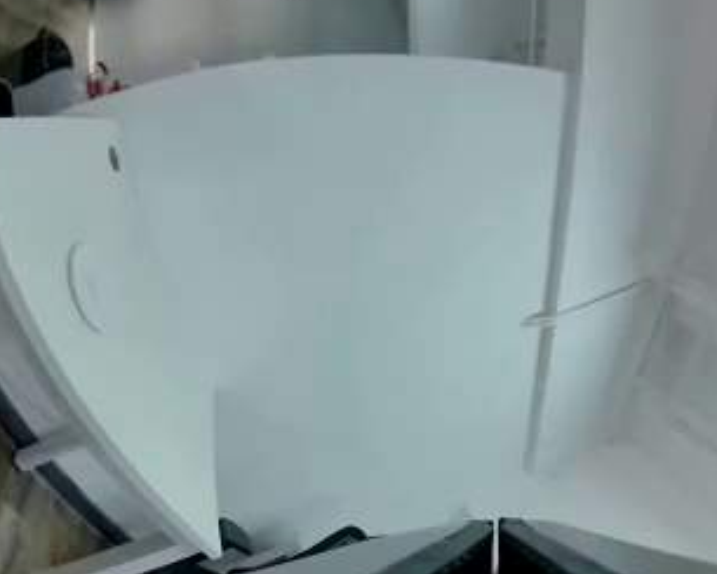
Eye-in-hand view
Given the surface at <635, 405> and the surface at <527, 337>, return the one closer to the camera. Measured from the camera, the closer of the surface at <635, 405> and the surface at <527, 337> is the surface at <527, 337>.
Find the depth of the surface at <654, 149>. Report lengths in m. The surface at <654, 149> is at a depth of 1.30 m.
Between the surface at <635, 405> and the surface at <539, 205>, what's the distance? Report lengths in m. The surface at <635, 405> and the surface at <539, 205> sit about 1.96 m from each other.
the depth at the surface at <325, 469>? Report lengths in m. The surface at <325, 469> lies at roughly 1.49 m from the camera.
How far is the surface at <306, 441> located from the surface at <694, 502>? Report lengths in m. The estimated distance from the surface at <694, 502> to the surface at <306, 441> is 2.75 m.
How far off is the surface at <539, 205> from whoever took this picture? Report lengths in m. The distance from the camera to the surface at <539, 205> is 1.32 m.
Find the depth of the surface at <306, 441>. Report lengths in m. The camera sees the surface at <306, 441> at a depth of 1.41 m.
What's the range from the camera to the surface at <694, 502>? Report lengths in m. The range from the camera to the surface at <694, 502> is 1.48 m.
